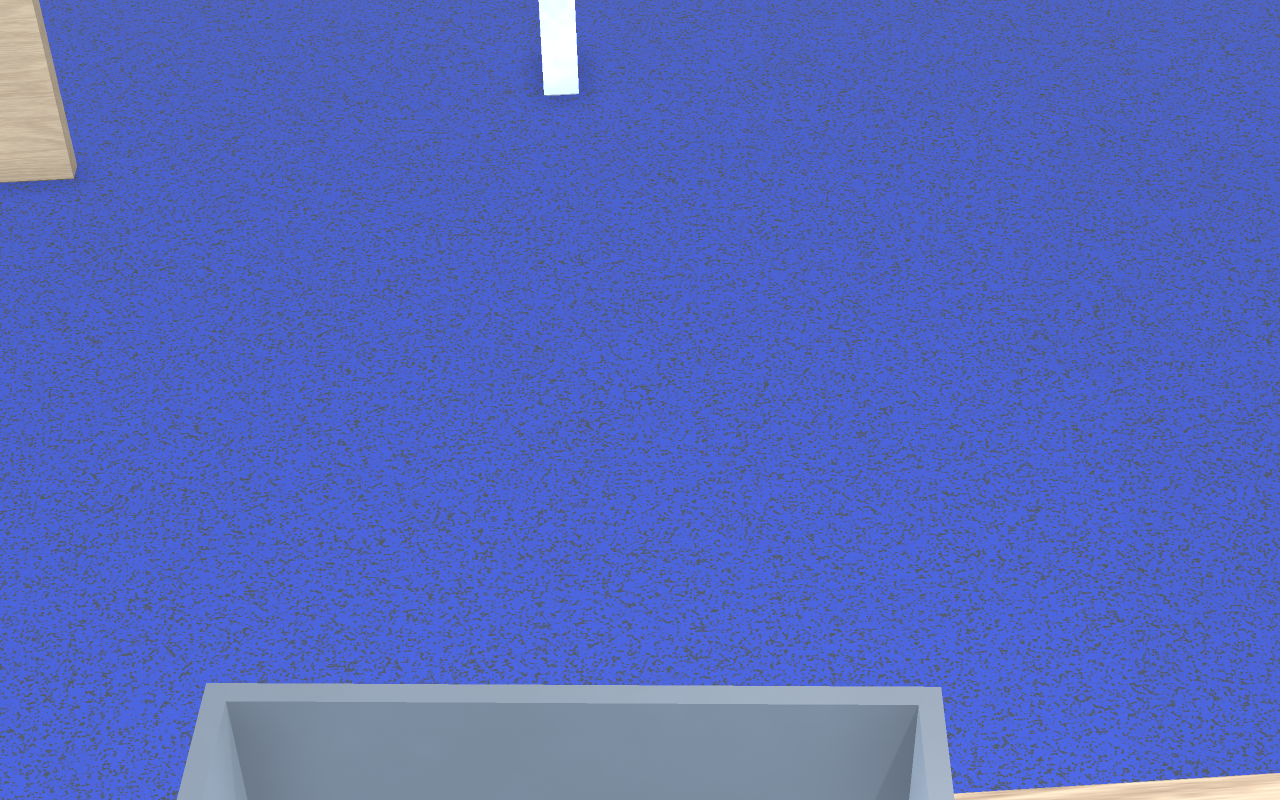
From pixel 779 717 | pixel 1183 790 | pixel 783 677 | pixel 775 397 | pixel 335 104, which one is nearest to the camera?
pixel 779 717

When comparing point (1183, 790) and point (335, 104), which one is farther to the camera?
point (335, 104)

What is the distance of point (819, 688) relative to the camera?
828mm

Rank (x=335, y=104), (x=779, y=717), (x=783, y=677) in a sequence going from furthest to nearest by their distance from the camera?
1. (x=335, y=104)
2. (x=783, y=677)
3. (x=779, y=717)

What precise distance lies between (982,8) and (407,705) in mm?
2459

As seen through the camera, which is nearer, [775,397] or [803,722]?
[803,722]

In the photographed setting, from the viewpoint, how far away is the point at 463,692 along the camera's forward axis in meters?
0.831

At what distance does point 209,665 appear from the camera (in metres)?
2.086

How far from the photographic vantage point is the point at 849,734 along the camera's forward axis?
833 mm

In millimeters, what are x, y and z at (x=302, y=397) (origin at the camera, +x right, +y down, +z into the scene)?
(-399, -3, 2415)

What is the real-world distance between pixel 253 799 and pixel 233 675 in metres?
1.236

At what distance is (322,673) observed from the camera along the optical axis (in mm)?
2074

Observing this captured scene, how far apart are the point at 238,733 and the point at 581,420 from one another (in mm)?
1538

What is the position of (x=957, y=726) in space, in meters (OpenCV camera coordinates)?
(0.311, 0.320, 2.003)

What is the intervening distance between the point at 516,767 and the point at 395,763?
50mm

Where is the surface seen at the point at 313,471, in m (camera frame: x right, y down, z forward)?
(-0.370, 0.081, 2.313)

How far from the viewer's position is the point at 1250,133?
281.6 cm

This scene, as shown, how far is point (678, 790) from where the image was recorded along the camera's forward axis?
2.815ft

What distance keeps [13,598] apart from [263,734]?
4.659 feet

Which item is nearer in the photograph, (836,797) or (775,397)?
(836,797)

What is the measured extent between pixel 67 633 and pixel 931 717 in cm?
149.4

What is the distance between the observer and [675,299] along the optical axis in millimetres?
2549

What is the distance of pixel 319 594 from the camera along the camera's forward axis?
2161 millimetres
